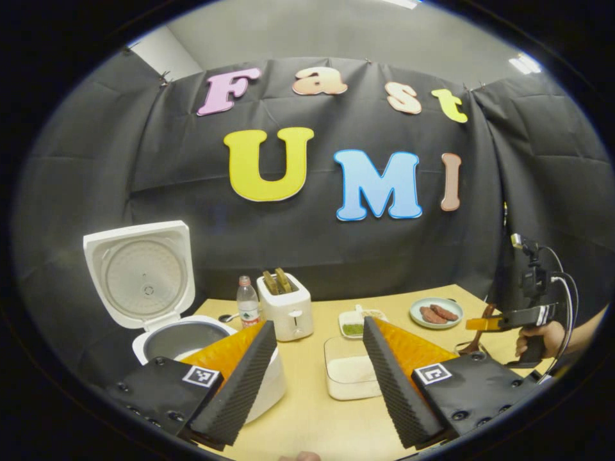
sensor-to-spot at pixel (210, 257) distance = 780 millimeters
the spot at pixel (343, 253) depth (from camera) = 805 millimeters
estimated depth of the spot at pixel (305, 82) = 690 millimeters
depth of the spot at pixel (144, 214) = 725 millimeters
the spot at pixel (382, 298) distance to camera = 811 millimeters
